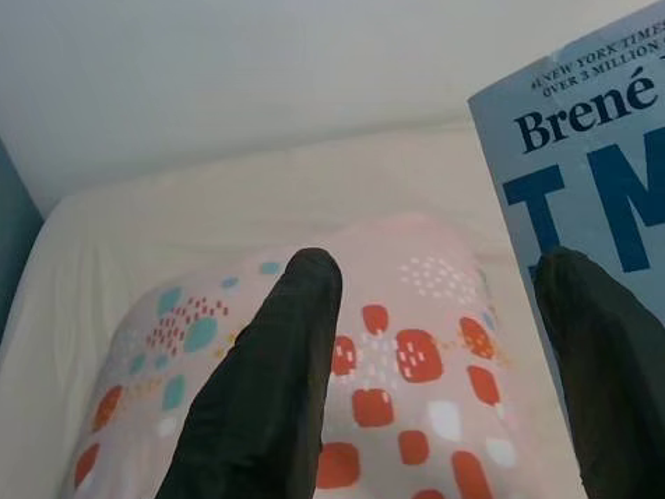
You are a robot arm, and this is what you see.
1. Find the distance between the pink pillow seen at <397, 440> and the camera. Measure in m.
Estimated at 0.347 meters.
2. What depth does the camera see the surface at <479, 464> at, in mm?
Maybe 344 millimeters.
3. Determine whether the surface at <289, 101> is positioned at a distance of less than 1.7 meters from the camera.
Yes
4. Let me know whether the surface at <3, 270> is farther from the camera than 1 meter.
No
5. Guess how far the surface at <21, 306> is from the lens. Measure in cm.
I'd say 68.1 centimeters.
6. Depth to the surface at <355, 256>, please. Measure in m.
It's 0.489 meters away.
